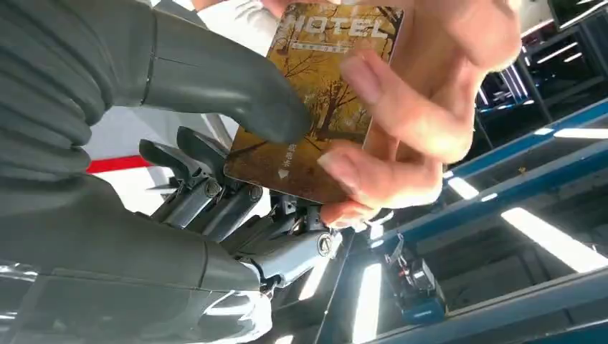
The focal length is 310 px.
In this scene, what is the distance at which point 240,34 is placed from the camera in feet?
1.92

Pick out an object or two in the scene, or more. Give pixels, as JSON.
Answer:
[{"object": "brown card", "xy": [323, 107]}]

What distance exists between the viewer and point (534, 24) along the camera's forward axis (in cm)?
231.9

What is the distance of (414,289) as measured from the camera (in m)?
1.87

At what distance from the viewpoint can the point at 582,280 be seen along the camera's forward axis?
1.86 meters

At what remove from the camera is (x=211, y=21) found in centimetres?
56.2
